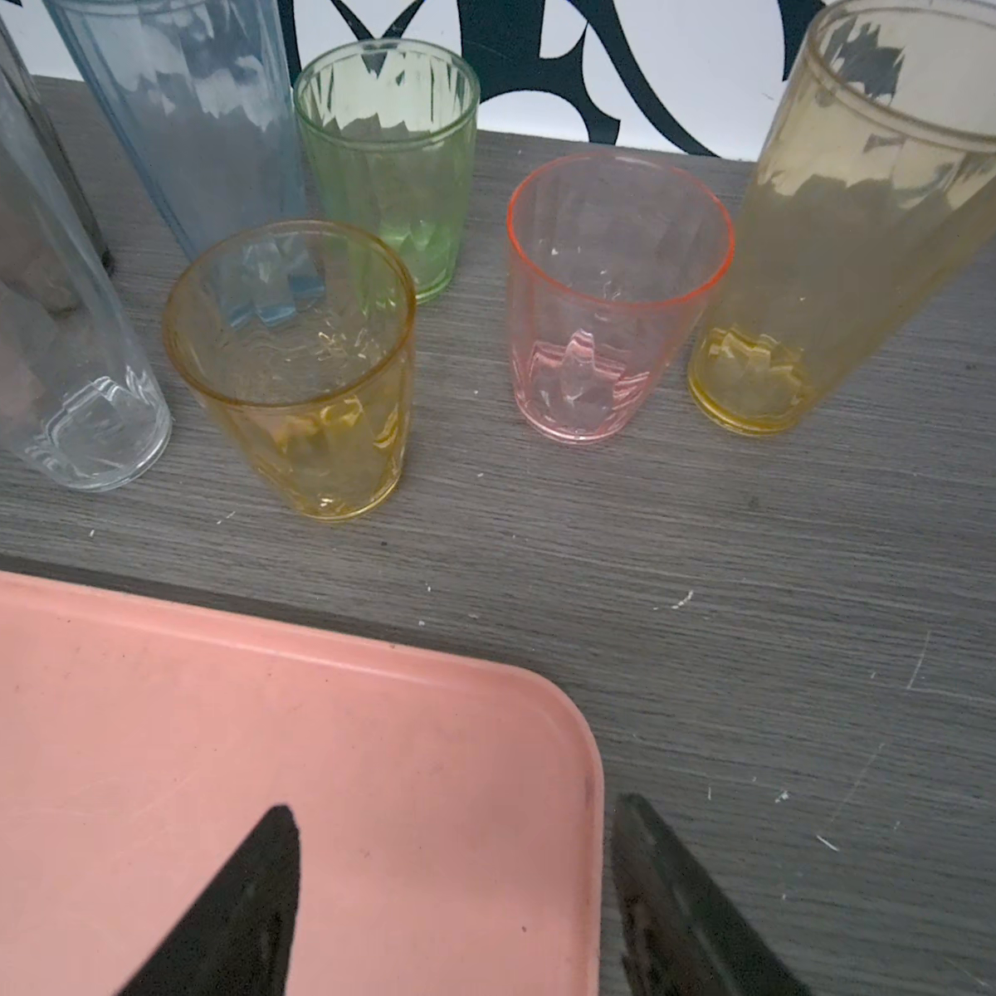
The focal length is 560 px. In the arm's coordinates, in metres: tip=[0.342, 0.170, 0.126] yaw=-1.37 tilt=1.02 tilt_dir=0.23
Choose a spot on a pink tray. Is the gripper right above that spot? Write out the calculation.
Pink tray: at (13, 755)
Spot straight below the gripper: (467, 843)
Offset right in the image ≈ -0.166 m
Offset up in the image ≈ 0.028 m
Image right, in the arm's axes = (cos(yaw), sin(yaw)) = (cos(-1.37), sin(-1.37)) = (0.199, -0.980)
Image up, in the arm's axes = (-sin(yaw), cos(yaw)) = (0.980, 0.199)
Move = offset right × image right + offset up × image up = -0.166 × (0.199, -0.980) + 0.028 × (0.980, 0.199) = (-0.006, 0.168) m
New position = tip + move = (0.342, 0.170) + (-0.006, 0.168) = (0.336, 0.338) m
Length of the move = √((-0.006)² + 0.168²) = 0.168 m
Lined up (within 0.02 m)? 0.168 ≥ 0.02, so no
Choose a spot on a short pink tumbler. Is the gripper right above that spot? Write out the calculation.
Short pink tumbler: at (583, 299)
Spot straight below the gripper: (467, 843)
Offset right in the image ≈ 0.044 m
Offset up in the image ≈ 0.150 m
Image right, in the arm's axes = (cos(yaw), sin(yaw)) = (cos(-1.37), sin(-1.37)) = (0.199, -0.980)
Image up, in the arm's axes = (-sin(yaw), cos(yaw)) = (0.980, 0.199)
Move = offset right × image right + offset up × image up = 0.044 × (0.199, -0.980) + 0.150 × (0.980, 0.199) = (0.156, -0.013) m
New position = tip + move = (0.342, 0.170) + (0.156, -0.013) = (0.498, 0.157) m
Length of the move = √(0.156² + (-0.013)²) = 0.157 m
Lined up (within 0.02 m)? 0.157 ≥ 0.02, so no
